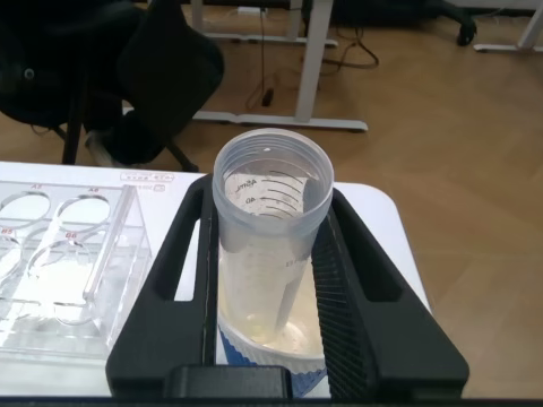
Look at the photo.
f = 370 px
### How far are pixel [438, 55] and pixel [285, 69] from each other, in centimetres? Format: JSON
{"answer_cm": 95.9}

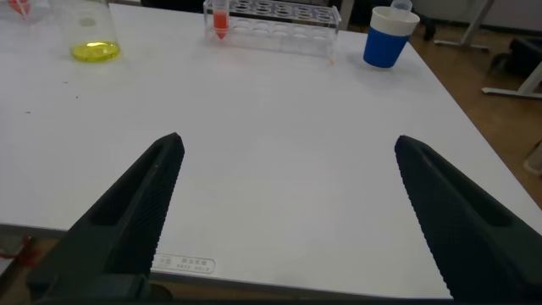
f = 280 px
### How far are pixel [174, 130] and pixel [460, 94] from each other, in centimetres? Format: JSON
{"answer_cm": 224.4}

